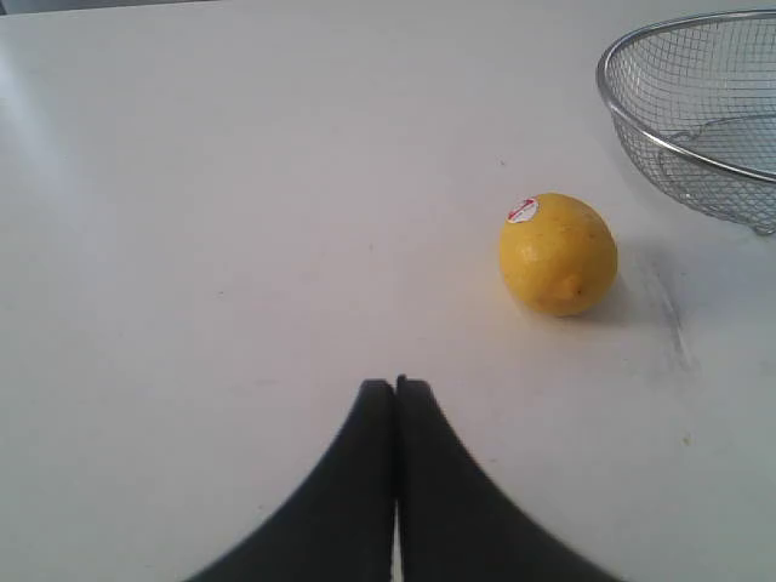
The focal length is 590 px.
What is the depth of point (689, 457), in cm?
24.1
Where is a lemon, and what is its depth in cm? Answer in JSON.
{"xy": [555, 249], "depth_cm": 26.6}
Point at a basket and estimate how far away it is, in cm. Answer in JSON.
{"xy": [685, 84], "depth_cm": 42.3}
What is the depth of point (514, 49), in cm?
53.1
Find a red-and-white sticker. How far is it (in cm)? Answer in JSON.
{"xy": [526, 209], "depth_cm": 28.6}
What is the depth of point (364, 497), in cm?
7.7
